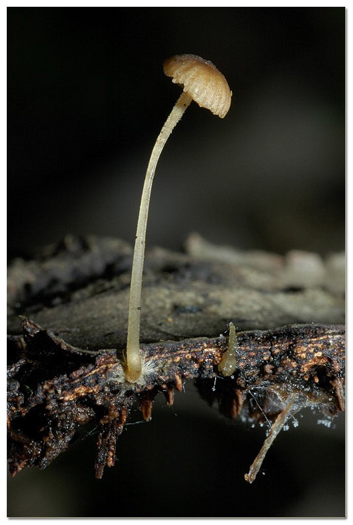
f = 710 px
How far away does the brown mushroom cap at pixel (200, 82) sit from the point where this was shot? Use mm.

75

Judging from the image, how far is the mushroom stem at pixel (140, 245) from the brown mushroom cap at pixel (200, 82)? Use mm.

18

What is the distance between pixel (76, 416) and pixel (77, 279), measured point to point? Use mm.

30

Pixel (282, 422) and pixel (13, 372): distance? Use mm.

31

